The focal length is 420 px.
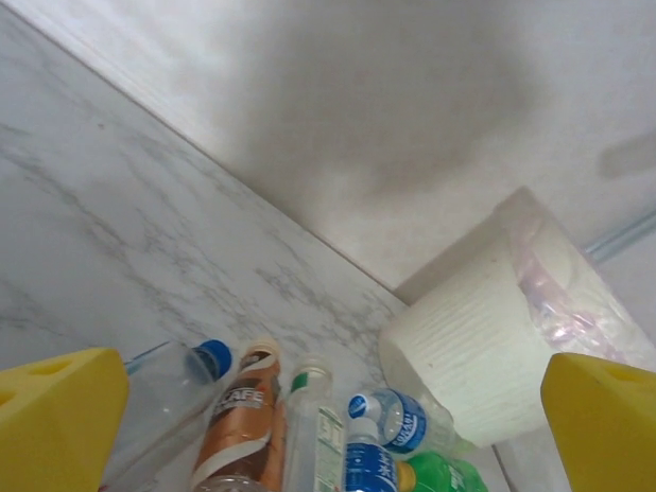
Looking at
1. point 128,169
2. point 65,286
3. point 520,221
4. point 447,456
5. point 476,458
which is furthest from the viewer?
point 476,458

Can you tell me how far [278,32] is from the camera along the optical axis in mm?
496

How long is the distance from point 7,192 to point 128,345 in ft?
0.483

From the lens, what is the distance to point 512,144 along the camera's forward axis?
2.107ft

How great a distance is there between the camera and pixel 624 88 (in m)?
0.600

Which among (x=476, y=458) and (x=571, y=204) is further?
(x=571, y=204)

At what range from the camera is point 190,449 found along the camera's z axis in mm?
300

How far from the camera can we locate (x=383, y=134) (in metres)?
0.604

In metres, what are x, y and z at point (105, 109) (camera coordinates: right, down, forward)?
(-0.252, -0.155, 0.467)

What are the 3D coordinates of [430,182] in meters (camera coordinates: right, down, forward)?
(0.166, -0.103, 0.673)

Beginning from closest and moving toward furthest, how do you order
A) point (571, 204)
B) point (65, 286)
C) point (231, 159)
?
1. point (65, 286)
2. point (231, 159)
3. point (571, 204)

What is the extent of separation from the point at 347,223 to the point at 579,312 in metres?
0.366

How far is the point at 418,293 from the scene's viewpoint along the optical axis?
854mm

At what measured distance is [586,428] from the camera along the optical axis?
3.16 inches

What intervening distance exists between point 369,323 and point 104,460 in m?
0.588

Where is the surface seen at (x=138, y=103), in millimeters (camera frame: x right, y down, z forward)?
(-243, -183, 530)

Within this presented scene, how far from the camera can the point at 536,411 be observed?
517mm

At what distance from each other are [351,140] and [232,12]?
22.6 centimetres

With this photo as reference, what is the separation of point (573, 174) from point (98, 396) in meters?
0.784

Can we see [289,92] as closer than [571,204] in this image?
Yes

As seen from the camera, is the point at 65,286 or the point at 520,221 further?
the point at 520,221

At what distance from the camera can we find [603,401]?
7.5 centimetres
